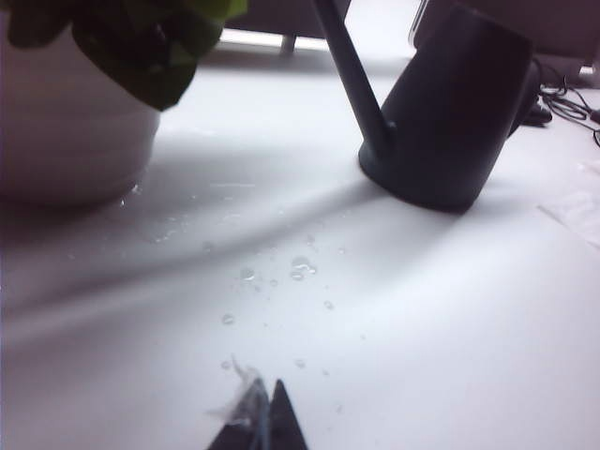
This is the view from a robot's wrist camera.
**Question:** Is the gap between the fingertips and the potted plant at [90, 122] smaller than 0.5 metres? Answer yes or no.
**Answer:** yes

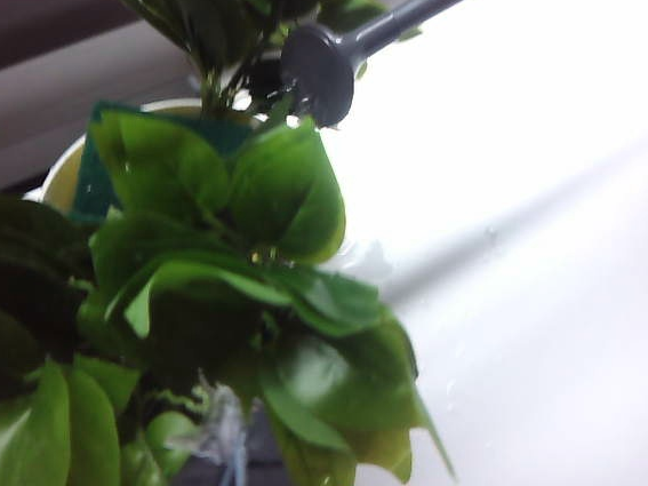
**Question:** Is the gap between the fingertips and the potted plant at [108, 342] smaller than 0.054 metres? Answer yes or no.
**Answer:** no

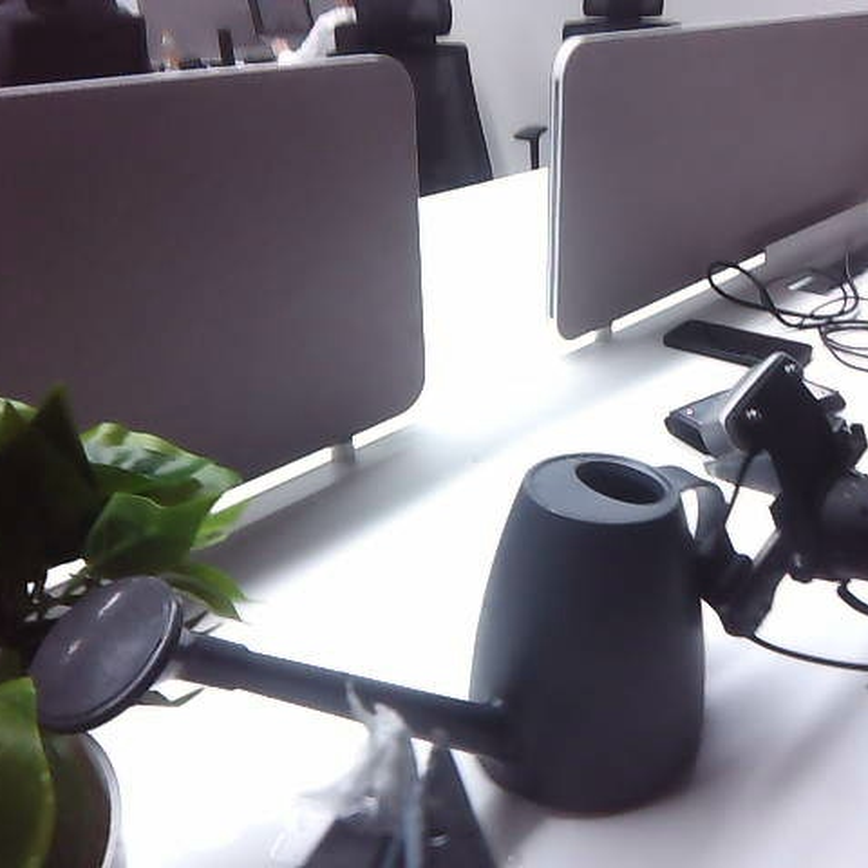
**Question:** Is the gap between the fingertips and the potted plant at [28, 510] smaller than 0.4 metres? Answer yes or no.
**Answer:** yes

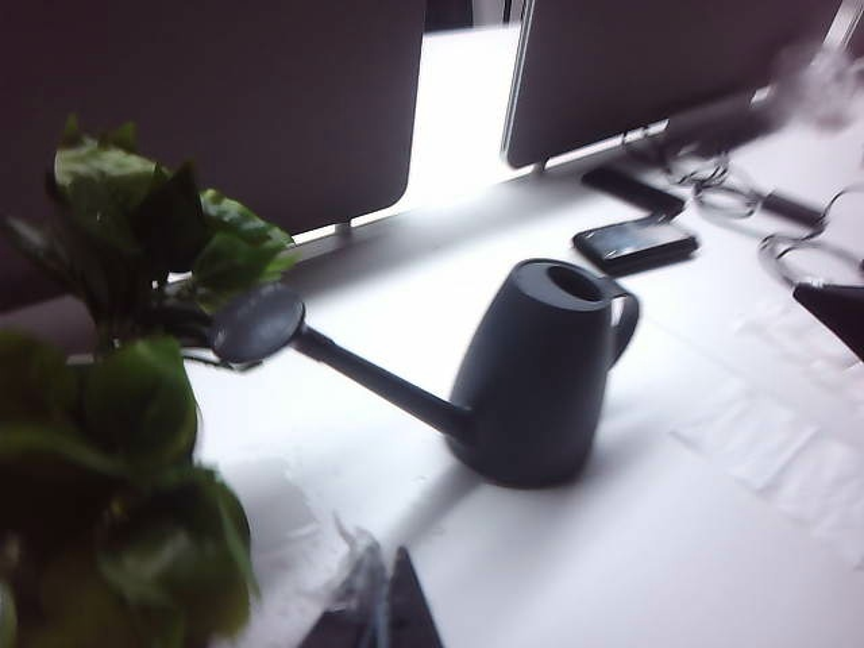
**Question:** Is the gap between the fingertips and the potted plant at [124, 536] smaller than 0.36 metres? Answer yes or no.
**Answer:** yes

